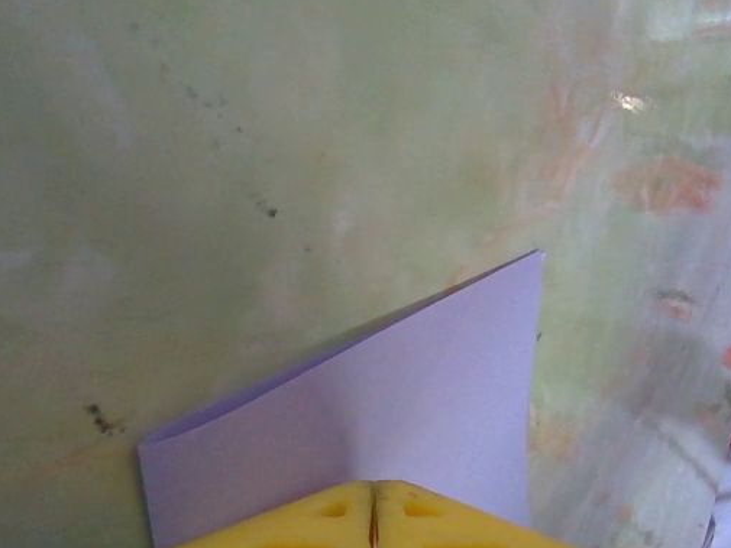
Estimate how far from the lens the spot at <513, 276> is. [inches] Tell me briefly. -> Approximately 5 in.
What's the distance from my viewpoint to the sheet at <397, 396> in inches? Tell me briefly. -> Roughly 4 in.
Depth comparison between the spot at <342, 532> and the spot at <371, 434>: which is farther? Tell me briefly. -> The spot at <371, 434>, I'd say.
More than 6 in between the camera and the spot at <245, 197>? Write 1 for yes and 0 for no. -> 0
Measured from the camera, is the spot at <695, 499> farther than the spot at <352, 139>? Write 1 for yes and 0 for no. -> 1
